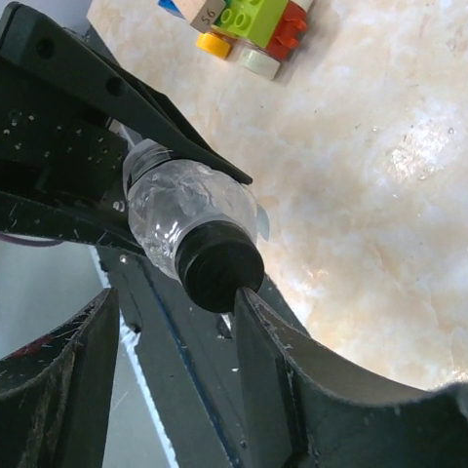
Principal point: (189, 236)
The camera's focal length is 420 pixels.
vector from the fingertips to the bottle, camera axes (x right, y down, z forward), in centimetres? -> 0.6, -3.1, 1.3
